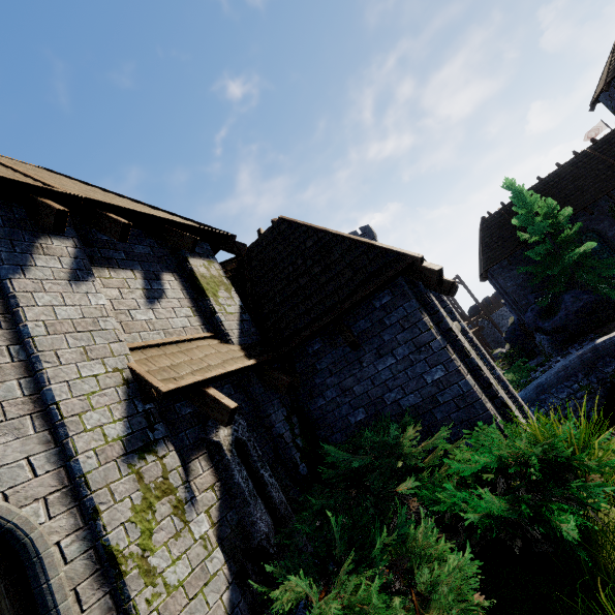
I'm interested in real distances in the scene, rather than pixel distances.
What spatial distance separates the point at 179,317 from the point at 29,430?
2.71m

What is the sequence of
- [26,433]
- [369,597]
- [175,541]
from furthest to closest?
[175,541] > [26,433] > [369,597]

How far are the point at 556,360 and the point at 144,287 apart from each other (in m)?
19.9

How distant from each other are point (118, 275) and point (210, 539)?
12.4 feet

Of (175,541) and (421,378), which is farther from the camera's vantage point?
(421,378)

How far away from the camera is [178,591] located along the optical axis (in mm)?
3046

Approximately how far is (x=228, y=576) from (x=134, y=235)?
5.24 meters

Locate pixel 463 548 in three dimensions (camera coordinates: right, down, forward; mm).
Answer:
(1663, 2569, 3571)

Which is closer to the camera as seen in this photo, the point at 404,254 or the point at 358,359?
the point at 404,254

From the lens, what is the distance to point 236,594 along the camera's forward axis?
343 centimetres

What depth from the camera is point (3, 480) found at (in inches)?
104

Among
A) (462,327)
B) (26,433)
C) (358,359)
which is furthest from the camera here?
(462,327)

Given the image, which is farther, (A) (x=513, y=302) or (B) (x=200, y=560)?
(A) (x=513, y=302)

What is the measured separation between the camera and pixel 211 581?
3320 millimetres

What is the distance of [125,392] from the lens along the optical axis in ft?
12.4

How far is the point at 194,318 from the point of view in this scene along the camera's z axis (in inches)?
227

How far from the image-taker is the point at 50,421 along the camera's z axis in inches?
123

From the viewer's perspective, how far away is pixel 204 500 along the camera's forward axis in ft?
13.0

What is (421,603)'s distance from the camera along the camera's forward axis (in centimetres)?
276

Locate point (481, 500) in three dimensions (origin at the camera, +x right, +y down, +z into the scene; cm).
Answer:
(173, 192, 334)

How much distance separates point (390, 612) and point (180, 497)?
2259 millimetres

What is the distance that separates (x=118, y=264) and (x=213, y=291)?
170 centimetres

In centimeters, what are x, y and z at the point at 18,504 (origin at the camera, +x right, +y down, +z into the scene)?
(-234, 160, 263)
